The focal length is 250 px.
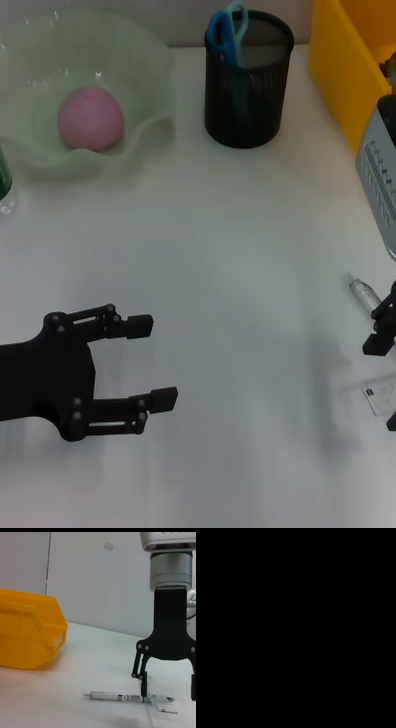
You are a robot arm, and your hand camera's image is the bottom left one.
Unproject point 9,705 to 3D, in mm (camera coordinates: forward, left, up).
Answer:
(343, 120, -103)

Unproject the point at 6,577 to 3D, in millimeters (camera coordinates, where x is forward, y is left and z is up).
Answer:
(866, 311, 179)

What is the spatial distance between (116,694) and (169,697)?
0.345 feet

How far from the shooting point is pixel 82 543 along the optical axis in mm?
796

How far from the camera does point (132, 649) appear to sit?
666 millimetres

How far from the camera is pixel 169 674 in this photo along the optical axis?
0.532m

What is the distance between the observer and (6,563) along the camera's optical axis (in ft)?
2.805

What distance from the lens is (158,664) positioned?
582mm

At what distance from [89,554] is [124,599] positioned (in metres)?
0.183

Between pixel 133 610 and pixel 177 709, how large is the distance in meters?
0.456

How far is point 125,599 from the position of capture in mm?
804

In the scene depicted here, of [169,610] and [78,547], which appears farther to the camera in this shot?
[78,547]

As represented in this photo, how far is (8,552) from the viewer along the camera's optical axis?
846 millimetres

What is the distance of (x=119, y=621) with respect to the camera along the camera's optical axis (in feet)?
2.706

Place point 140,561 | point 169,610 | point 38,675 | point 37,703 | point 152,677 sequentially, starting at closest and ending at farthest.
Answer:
point 169,610 < point 37,703 < point 38,675 < point 152,677 < point 140,561

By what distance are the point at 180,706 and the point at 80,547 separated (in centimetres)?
58.7

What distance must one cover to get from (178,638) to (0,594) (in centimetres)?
39.5

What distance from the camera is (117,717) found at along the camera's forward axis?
1.142ft

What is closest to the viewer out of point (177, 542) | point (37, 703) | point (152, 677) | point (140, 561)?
point (177, 542)

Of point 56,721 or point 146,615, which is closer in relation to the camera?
point 56,721

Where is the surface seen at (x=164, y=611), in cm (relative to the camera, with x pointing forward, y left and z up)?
(29.5, -7.9, 2.2)

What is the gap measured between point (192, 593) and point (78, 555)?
59.41 inches

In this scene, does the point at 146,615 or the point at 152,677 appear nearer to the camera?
the point at 152,677
